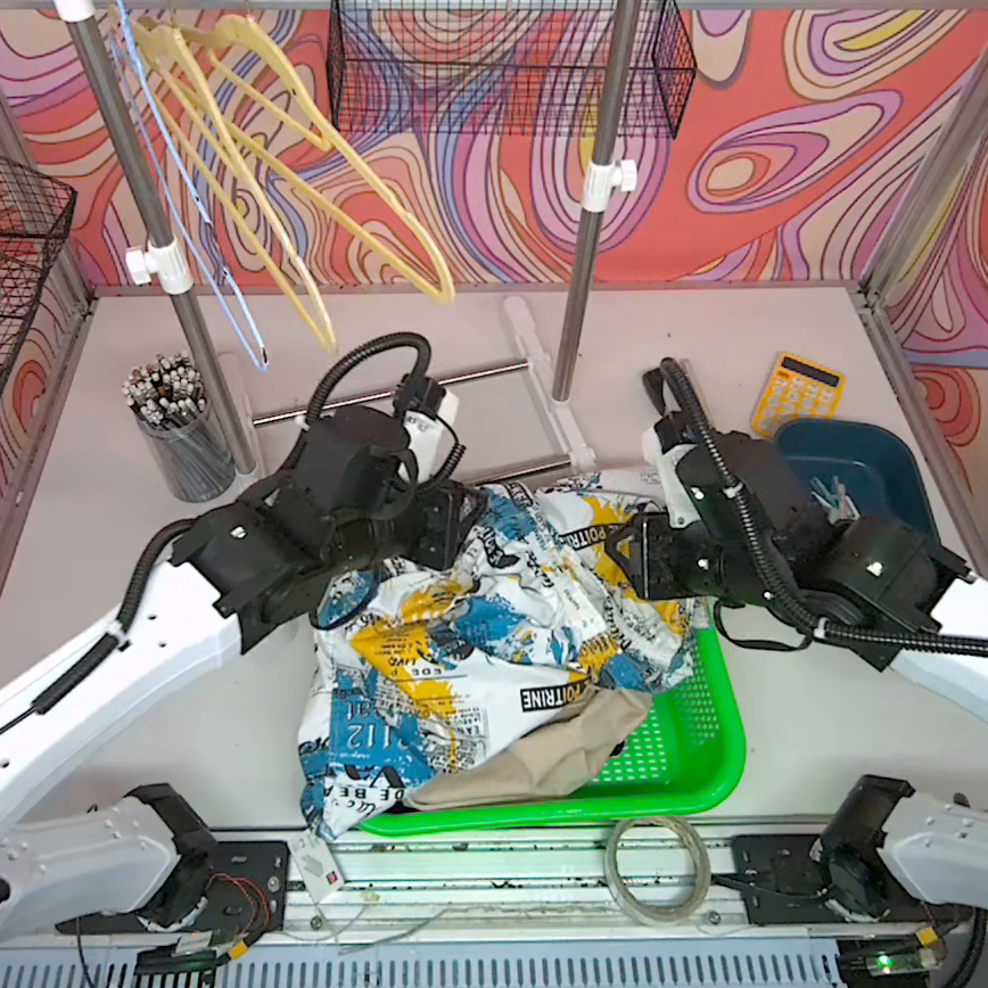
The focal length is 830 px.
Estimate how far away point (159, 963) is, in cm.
72.3
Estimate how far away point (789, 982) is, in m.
0.709
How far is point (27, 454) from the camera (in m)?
1.098
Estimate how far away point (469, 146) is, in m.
1.093
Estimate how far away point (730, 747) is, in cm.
74.1
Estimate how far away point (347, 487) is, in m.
0.557
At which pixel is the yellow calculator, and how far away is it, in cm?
(795, 388), 109.1 cm
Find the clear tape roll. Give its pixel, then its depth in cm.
(617, 889), 73.2 cm
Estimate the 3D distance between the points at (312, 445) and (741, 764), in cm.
49.1
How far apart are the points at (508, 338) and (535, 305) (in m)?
0.065
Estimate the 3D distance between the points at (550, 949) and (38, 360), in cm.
94.1
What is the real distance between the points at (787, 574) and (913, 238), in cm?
84.5
